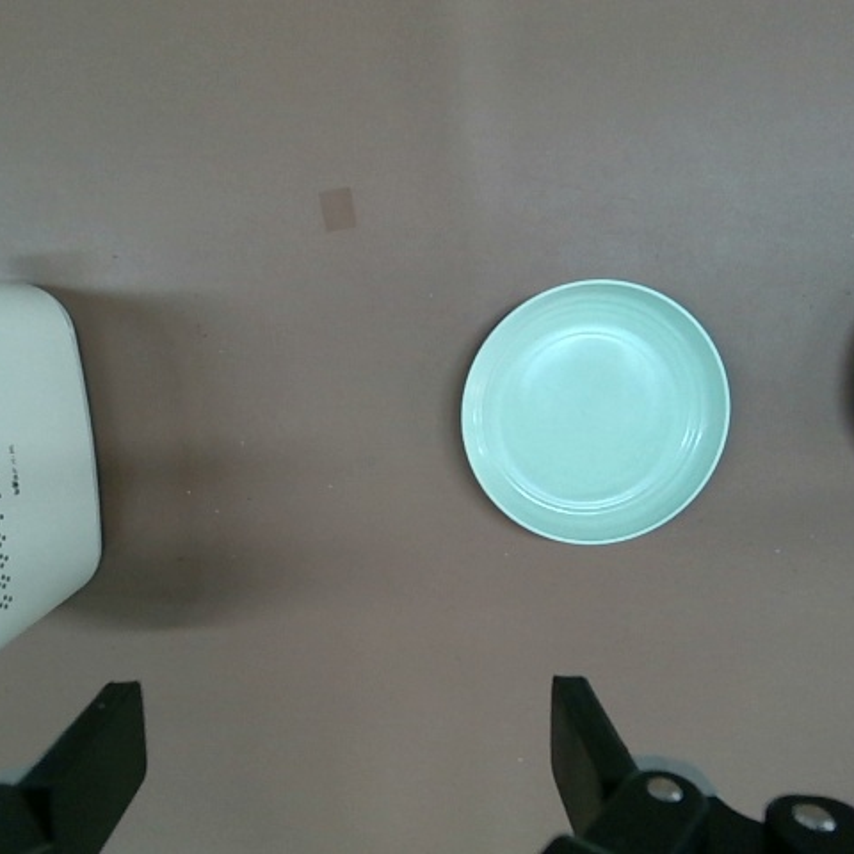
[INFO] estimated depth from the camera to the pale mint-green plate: 52.9 centimeters
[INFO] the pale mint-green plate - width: 20.0 centimeters
